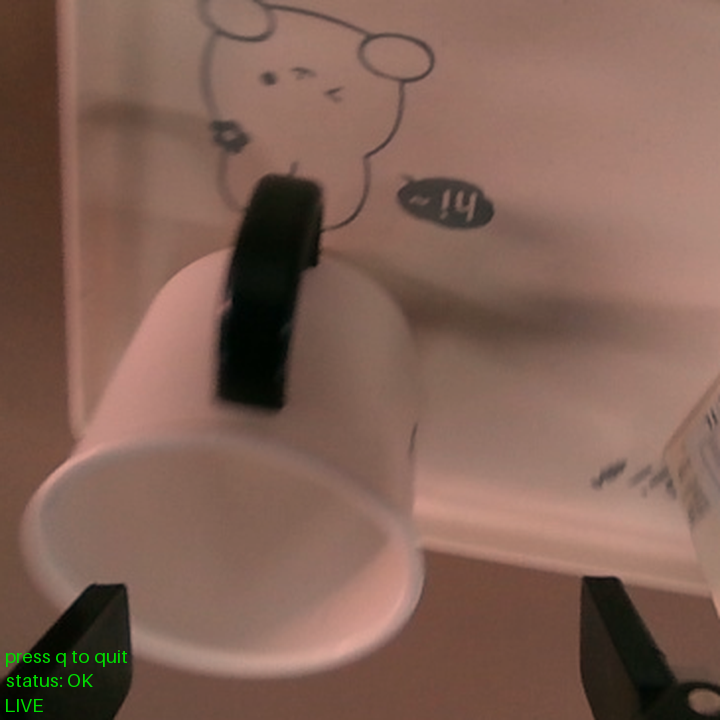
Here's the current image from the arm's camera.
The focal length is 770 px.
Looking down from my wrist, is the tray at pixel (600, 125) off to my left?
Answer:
Nope.
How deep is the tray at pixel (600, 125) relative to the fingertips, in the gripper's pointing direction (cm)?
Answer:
4.7 centimetres.
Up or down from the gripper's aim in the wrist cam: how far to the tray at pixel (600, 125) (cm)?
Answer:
10.7 centimetres up.
